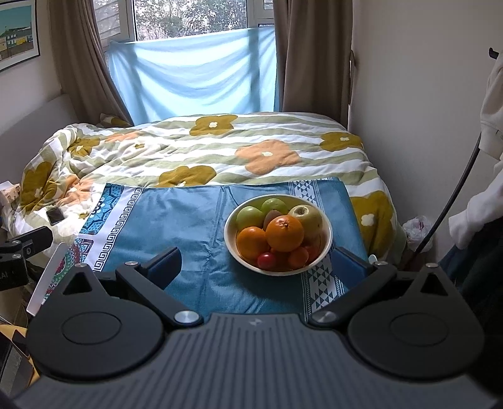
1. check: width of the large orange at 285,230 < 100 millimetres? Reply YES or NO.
YES
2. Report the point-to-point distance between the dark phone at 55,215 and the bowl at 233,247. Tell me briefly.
Around 980 millimetres, point to point.
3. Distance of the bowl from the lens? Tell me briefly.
About 410 millimetres.
